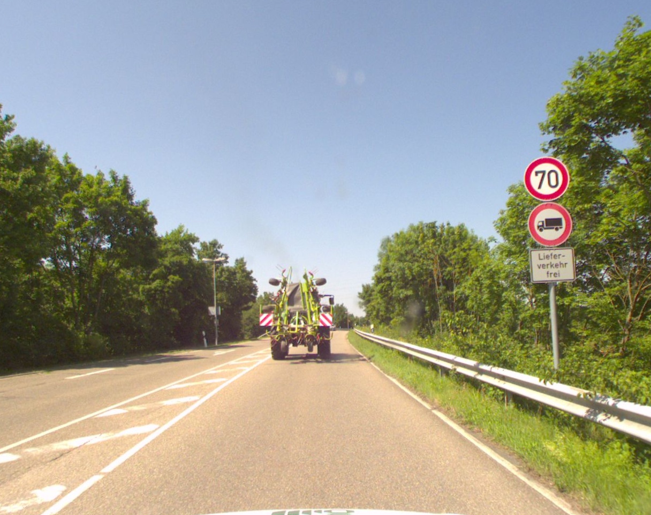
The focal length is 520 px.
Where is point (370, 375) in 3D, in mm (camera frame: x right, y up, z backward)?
(1155, -3081, -13405)

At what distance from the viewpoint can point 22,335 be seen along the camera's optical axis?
80.3 feet

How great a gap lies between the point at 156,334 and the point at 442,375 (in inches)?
1218

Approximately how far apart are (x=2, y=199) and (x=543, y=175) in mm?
19844

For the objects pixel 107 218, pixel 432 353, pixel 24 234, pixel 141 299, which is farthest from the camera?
pixel 141 299

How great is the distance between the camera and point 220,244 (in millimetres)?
61762

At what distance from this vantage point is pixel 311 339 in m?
18.2

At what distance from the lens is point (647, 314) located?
1980cm

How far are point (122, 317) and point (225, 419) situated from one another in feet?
101

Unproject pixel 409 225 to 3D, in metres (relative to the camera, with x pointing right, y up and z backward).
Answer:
(7.38, 2.64, -47.37)

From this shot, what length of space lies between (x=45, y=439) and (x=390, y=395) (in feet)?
19.3

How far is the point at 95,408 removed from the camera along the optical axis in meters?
8.90

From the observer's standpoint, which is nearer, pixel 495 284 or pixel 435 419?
pixel 435 419

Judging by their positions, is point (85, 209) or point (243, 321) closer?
point (85, 209)

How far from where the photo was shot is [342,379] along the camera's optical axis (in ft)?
41.6

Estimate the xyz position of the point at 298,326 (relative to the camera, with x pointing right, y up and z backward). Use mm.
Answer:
(-973, -2417, -18000)

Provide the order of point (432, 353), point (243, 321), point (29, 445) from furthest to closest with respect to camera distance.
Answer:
point (243, 321) > point (432, 353) > point (29, 445)

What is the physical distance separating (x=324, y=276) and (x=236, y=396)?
887 centimetres

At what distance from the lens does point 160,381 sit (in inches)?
511

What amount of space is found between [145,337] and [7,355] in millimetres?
14198

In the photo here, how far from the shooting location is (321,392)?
34.4 feet

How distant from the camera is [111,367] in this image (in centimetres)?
1771

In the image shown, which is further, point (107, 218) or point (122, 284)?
point (122, 284)
